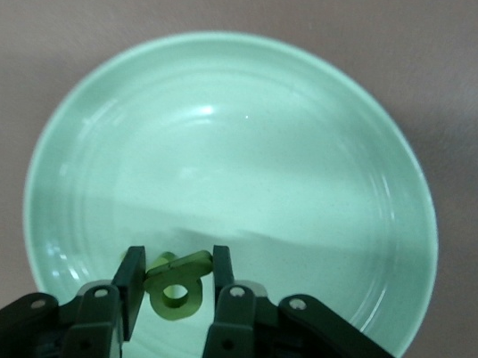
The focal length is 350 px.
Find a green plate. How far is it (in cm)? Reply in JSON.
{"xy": [201, 140], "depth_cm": 18.3}
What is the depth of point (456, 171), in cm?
16.5
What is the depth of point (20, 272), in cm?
22.6
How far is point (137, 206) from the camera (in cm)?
19.7
